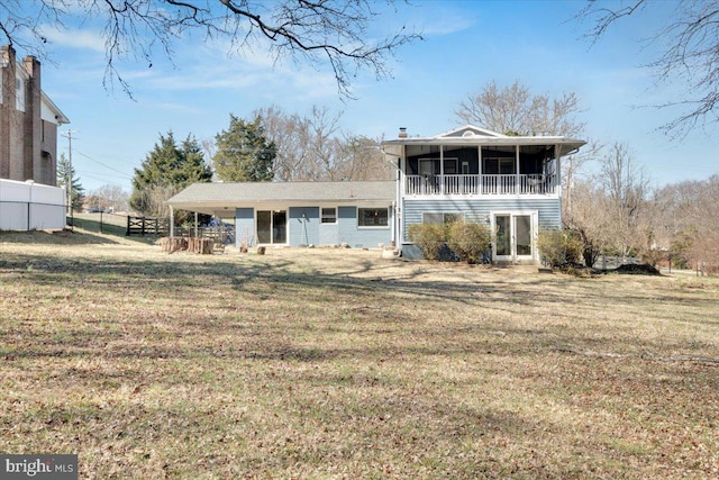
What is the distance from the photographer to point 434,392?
393 centimetres

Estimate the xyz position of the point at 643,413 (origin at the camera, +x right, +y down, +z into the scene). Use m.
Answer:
(2.39, 1.46, 3.67)

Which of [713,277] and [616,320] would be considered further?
[713,277]

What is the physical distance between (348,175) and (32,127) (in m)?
22.6

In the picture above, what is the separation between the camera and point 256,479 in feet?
8.07

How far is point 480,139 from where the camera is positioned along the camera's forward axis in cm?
1703

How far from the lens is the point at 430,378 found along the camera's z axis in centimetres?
433

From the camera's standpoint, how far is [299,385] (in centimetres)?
396

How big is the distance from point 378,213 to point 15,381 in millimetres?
19332

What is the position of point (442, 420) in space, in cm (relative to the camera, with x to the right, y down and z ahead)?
(63, 139, 334)

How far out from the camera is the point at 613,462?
281 centimetres

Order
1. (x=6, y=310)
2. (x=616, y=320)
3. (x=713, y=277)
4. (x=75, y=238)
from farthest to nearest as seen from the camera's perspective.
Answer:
(x=75, y=238) → (x=713, y=277) → (x=616, y=320) → (x=6, y=310)

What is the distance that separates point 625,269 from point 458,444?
54.3 ft

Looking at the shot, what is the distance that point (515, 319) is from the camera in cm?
746

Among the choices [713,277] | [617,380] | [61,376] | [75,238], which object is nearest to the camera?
[61,376]

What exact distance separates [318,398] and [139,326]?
2851 millimetres

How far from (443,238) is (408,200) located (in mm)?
2409

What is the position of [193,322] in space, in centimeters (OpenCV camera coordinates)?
(-220, 109, 578)

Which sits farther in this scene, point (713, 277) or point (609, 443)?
point (713, 277)

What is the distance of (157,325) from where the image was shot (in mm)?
5434

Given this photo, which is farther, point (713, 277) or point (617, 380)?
point (713, 277)

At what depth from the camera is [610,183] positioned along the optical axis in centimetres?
2402

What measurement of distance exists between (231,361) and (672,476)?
3691 mm
